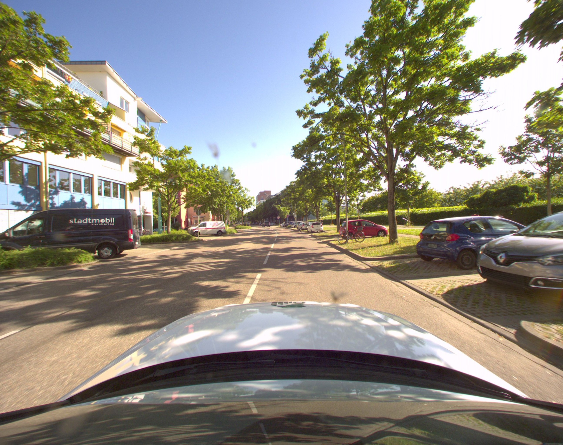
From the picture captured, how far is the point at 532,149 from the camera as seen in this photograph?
1285 centimetres

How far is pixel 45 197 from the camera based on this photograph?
50.6 feet

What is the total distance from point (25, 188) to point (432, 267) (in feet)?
78.4

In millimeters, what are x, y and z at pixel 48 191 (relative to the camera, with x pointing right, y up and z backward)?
(-17447, 2167, -15487)

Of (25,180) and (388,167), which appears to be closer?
(388,167)

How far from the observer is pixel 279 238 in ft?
64.8

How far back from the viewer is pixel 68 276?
7.06m

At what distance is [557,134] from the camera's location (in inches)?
141

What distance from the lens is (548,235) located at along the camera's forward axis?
3.99m

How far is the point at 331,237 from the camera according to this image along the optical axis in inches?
737

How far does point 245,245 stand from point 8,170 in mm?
18382

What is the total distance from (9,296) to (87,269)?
3.25 m

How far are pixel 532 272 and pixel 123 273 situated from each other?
10361 millimetres

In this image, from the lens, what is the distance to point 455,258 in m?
5.96

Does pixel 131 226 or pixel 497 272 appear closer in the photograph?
pixel 497 272

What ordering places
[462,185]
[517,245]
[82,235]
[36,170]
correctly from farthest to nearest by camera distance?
[462,185] → [36,170] → [82,235] → [517,245]

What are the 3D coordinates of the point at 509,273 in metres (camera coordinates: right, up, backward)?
(4.15, -0.96, -3.90)

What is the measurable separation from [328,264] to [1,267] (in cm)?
1180

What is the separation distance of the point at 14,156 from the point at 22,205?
9.11 metres

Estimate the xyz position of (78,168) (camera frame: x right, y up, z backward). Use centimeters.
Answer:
(-1767, 443, -1799)

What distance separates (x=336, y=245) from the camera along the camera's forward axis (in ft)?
41.1

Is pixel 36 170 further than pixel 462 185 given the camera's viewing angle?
No

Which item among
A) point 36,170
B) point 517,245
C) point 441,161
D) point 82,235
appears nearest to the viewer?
point 517,245
